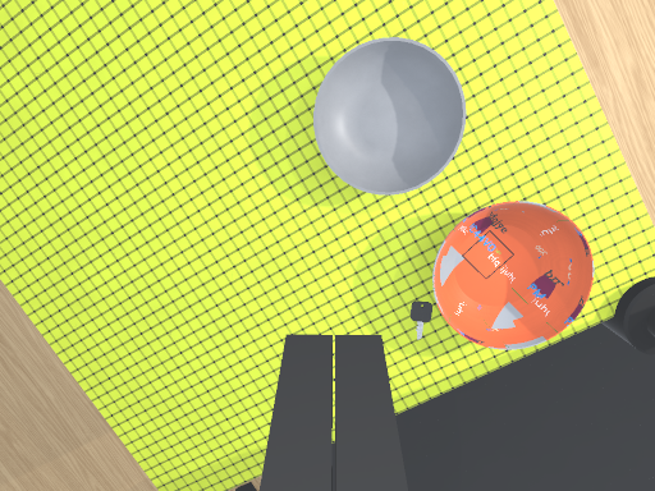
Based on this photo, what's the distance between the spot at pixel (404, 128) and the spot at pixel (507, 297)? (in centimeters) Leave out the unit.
22.7
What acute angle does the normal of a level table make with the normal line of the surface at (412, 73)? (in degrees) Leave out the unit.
38
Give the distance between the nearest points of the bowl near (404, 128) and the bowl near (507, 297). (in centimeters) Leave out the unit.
5.2
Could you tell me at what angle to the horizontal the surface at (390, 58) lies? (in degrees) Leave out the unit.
48
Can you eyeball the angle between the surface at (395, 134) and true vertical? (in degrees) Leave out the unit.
90
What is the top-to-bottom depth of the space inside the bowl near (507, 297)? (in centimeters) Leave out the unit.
4.6
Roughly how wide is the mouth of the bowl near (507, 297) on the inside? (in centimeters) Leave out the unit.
15.8
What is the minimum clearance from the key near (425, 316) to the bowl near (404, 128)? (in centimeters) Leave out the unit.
13.9
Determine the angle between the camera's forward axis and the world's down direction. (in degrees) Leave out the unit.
14
